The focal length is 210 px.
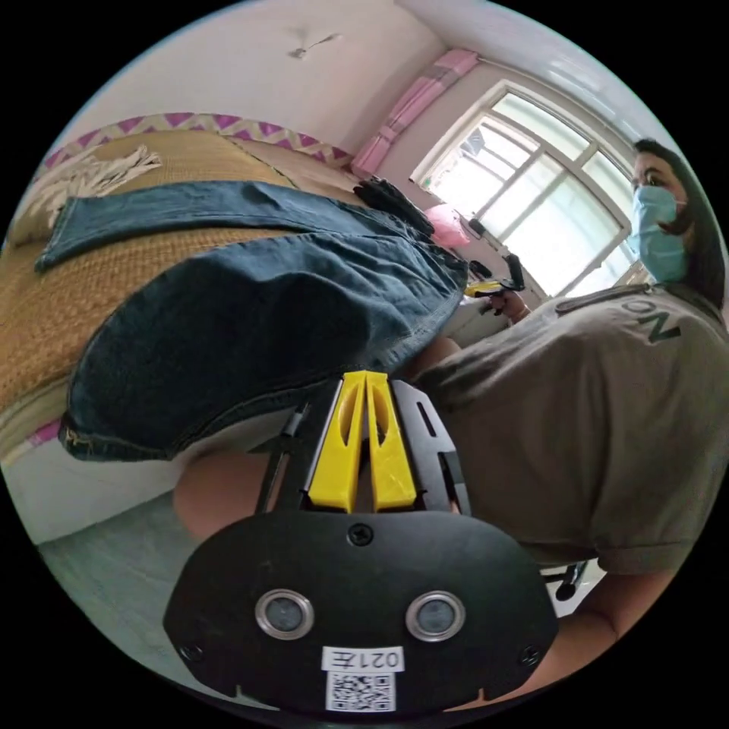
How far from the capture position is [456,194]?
1904 mm

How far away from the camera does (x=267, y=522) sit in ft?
0.158

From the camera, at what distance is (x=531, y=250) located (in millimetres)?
1681

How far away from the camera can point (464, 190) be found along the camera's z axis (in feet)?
6.005

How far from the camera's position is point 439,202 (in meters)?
1.912

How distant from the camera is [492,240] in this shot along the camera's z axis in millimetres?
1851

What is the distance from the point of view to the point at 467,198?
186.3cm

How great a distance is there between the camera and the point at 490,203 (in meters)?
1.709

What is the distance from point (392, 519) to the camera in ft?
0.167
